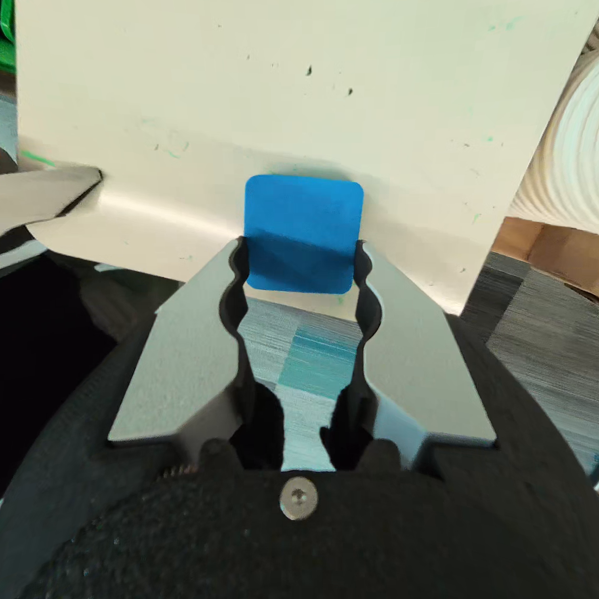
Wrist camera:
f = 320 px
From the viewpoint of this photo, the point at (234, 389) is 7 cm away.
The range from the camera to the point at (340, 207) is 13 cm.
The camera sees the point at (41, 274) at a depth of 43 cm.
